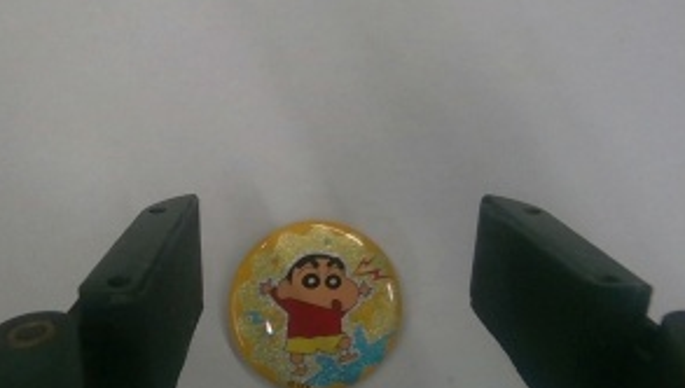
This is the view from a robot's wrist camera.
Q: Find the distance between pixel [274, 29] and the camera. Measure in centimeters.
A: 14.2 centimetres.
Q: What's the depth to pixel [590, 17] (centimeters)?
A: 16.0 centimetres.
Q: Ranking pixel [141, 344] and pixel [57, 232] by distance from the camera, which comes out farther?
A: Pixel [57, 232].
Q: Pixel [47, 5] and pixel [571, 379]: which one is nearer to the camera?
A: Pixel [571, 379].
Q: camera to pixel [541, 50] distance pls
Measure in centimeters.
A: 15.5 centimetres.
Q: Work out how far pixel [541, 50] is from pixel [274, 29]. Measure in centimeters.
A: 7.8 centimetres.
